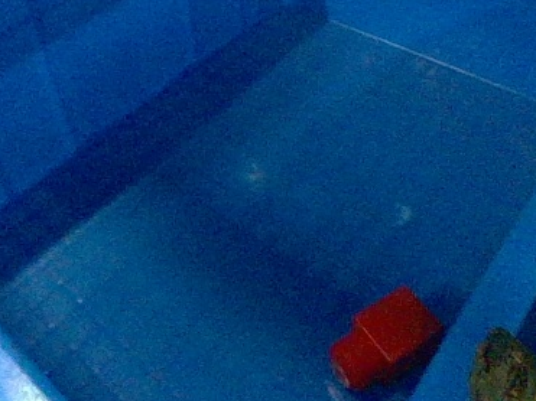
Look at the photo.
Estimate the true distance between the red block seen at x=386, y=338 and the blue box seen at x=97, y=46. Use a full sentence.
The 3D distance between the red block seen at x=386, y=338 and the blue box seen at x=97, y=46 comes to 27.4 cm.

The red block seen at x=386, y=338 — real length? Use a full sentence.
Measured end to end, the red block seen at x=386, y=338 is approximately 6.3 cm.

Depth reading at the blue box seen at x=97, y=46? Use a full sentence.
The image puts the blue box seen at x=97, y=46 at a depth of 43.0 cm.

